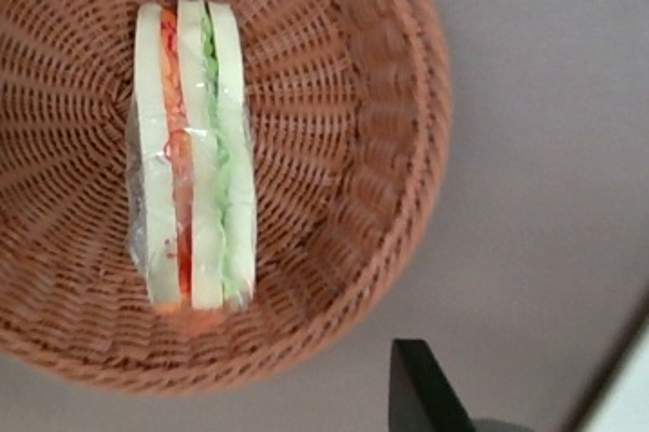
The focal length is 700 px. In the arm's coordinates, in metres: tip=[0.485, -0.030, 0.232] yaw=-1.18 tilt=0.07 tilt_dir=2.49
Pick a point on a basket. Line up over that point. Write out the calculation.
Basket: pixel (47, 98)
Where the gripper would land: (230, 181)
Offset right in the picture ≈ -0.104 m
Offset up in the picture ≈ 0.024 m
Picture right, in the arm's axes = (cos(yaw), sin(yaw)) = (cos(-1.18), sin(-1.18)) = (0.381, -0.925)
Picture up, in the arm's axes = (-sin(yaw), cos(yaw)) = (0.925, 0.381)
Move = offset right × picture right + offset up × picture up = -0.104 × (0.381, -0.925) + 0.024 × (0.925, 0.381) = (-0.017, 0.105) m
Target = tip + move = (0.485, -0.030) + (-0.017, 0.105) = (0.468, 0.075) m
Distance to move = √((-0.017)² + 0.105²) = 0.106 m
Lined up before the move (within 0.02 m)? 0.106 ≥ 0.02, so no
